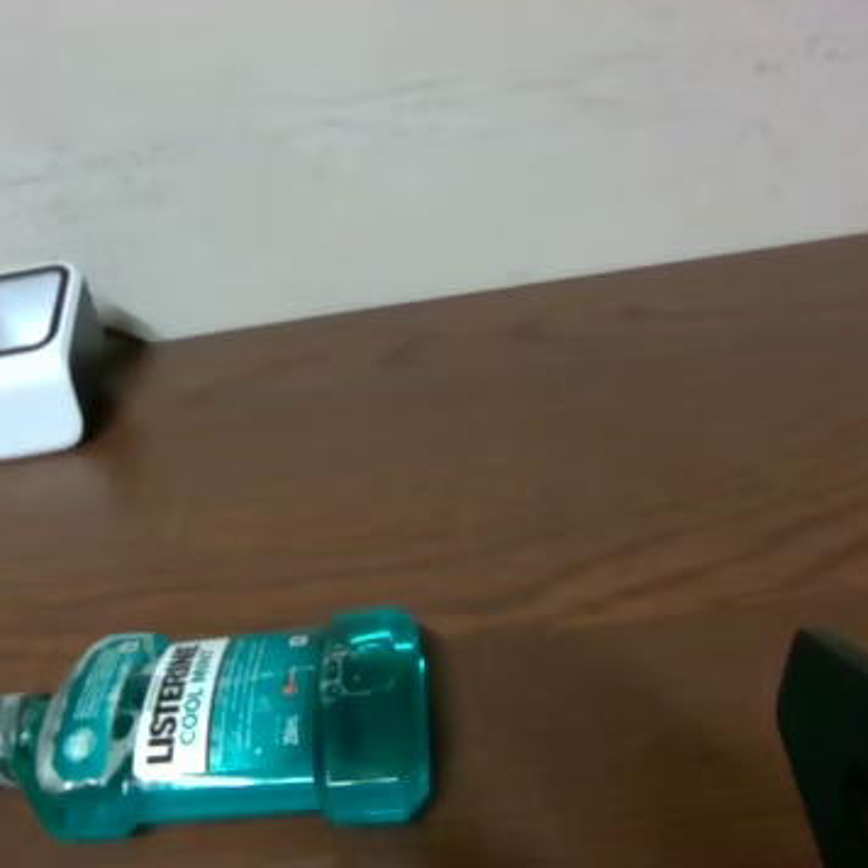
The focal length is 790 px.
Camera distance of the mouthwash bottle @ (259, 722)? Reply in plain English.
The depth is 251 mm.
How much up-down offset separates the mouthwash bottle @ (259, 722) from the TCP's approach line in the tool frame? Reply in plain English.
Looks like 119 mm down.
Determine the axial distance between the fingertips and the white cube-shaped scanner @ (15, 379). Reply in plain English.
363 mm or so.
Which way is the white cube-shaped scanner @ (15, 379), left or right of the gripper jaws? Reply in plain English.
It's left for the white cube-shaped scanner @ (15, 379).
The mouthwash bottle @ (259, 722) — left of the gripper or not? Answer yes or no.
Yes
